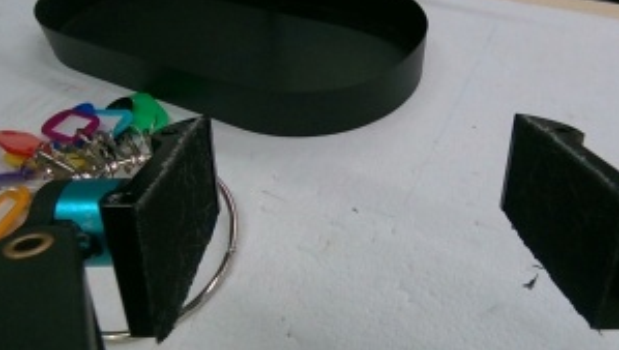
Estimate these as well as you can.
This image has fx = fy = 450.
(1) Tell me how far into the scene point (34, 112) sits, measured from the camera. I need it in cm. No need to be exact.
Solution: Maybe 28 centimeters.
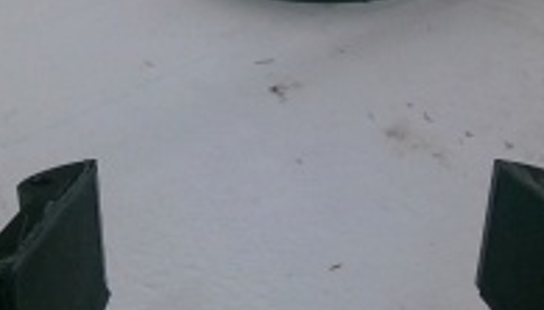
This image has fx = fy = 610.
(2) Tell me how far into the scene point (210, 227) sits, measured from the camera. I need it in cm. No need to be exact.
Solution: Maybe 19 centimeters.
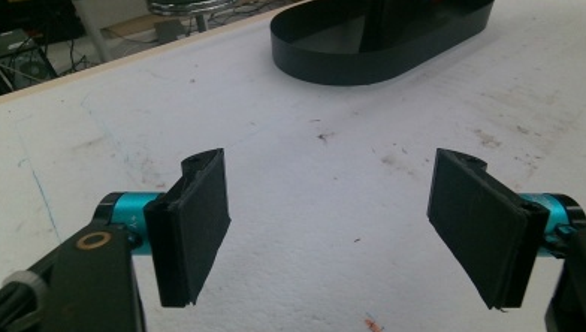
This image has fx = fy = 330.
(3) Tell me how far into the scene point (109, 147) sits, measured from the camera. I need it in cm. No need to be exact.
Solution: Maybe 25 centimeters.
